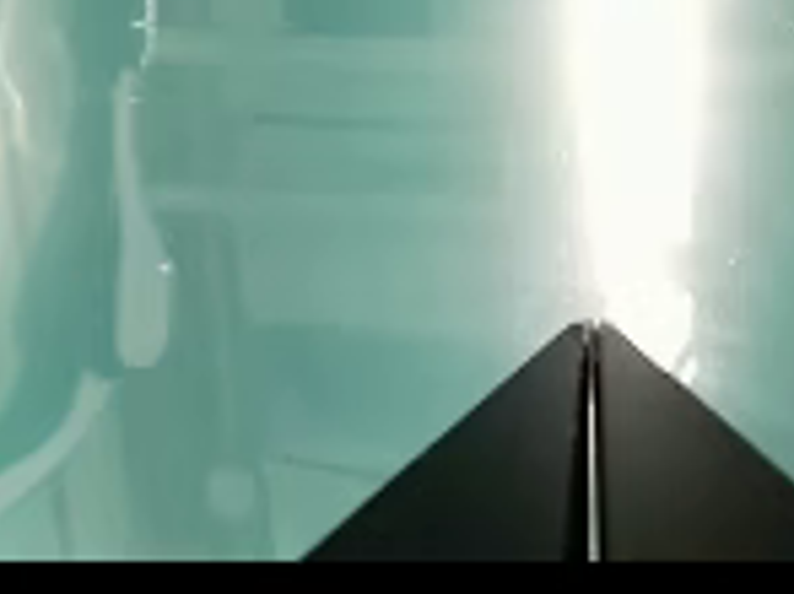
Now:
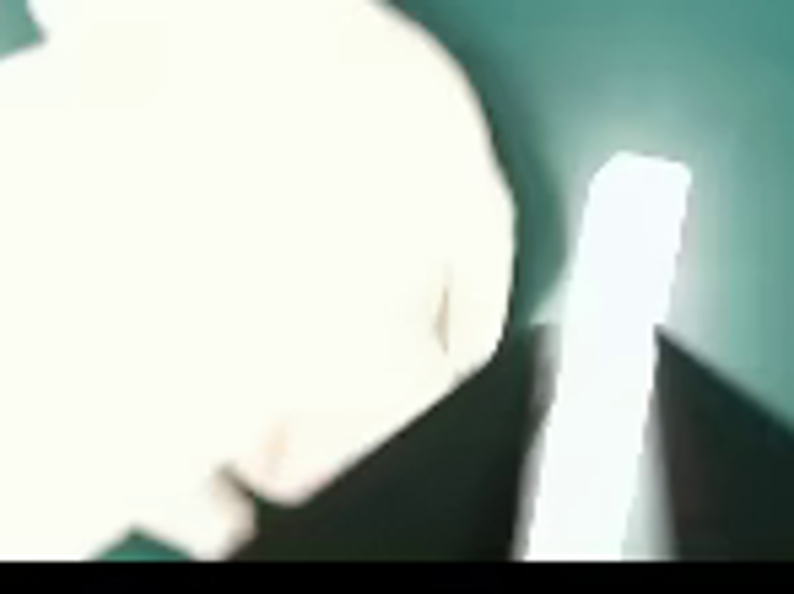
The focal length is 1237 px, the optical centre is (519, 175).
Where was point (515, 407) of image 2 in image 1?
on the gripper
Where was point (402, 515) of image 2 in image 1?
on the gripper
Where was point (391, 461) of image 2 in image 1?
on the gripper
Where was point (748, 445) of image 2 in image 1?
on the gripper
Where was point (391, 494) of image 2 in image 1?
on the gripper
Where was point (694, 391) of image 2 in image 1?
on the gripper
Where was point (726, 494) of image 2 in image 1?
on the gripper
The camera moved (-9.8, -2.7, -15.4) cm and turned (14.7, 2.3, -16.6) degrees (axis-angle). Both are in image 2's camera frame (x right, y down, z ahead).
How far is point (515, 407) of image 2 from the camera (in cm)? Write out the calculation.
Same point in image 1: it moves with the camera, so can't triangulate
Estimated depth ≈ 13.6 cm
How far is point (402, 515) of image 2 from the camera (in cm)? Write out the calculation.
Same point in image 1: it moves with the camera, so can't triangulate
Estimated depth ≈ 11.0 cm
